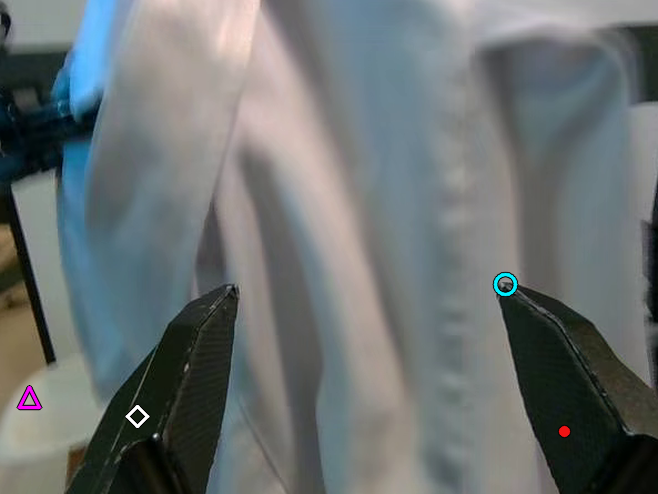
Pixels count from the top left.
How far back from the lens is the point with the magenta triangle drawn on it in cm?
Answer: 90.3 cm
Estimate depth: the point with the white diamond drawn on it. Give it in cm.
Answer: 7.2 cm
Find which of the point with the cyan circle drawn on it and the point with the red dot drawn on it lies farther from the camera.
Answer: the point with the cyan circle drawn on it
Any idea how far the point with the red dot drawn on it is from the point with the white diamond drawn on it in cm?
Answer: 7.4 cm
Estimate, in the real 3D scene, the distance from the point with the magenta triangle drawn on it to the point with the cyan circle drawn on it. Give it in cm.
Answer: 106.2 cm
